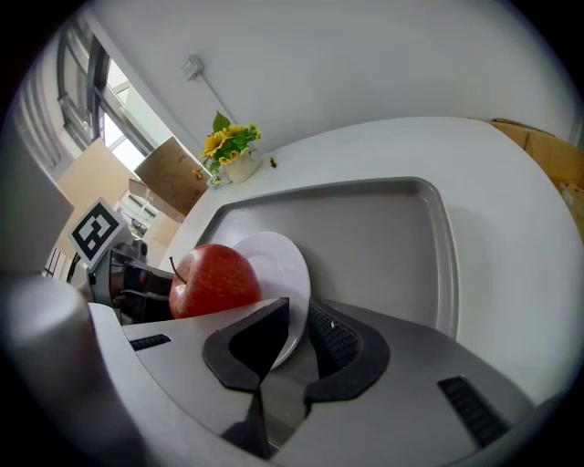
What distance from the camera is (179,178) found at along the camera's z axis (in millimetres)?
660

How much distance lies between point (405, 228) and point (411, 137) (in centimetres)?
24.4

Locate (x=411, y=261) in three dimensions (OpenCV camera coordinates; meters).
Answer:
(0.096, 0.024, 0.095)

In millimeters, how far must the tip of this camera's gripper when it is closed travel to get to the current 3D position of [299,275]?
25

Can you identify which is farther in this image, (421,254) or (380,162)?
(380,162)

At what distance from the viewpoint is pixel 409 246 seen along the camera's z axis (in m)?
0.102

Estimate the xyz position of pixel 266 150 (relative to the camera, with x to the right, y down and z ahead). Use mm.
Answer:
(-141, -380, 576)

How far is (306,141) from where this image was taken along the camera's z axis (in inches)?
15.09

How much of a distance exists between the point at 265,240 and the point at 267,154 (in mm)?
445

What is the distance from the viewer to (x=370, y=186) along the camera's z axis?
0.139 m

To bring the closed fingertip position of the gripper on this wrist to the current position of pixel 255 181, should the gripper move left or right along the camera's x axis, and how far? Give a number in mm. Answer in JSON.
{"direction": "left", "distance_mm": 113}

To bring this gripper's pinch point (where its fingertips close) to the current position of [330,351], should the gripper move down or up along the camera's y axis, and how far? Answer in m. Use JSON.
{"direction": "down", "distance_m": 0.022}

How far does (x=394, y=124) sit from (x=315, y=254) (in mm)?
382

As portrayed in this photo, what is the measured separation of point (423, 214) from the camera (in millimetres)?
106

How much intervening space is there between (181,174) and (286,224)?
3.037ft

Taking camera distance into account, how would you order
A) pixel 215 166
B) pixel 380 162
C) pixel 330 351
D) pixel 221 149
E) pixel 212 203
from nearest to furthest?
1. pixel 330 351
2. pixel 380 162
3. pixel 221 149
4. pixel 215 166
5. pixel 212 203

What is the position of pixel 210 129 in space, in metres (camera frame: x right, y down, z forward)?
(-0.427, -0.505, 0.515)

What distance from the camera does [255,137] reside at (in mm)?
353

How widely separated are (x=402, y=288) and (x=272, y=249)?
128mm

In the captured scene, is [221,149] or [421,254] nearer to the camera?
[421,254]

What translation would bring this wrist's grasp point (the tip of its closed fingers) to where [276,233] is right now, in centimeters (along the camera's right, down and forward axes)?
(-1.7, -5.2, 4.5)

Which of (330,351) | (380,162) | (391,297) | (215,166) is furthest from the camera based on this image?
(215,166)

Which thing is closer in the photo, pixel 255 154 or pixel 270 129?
pixel 255 154

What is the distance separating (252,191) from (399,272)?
1.121 feet

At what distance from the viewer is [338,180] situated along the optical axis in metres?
0.213

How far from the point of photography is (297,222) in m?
0.178

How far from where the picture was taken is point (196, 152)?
24.38 inches
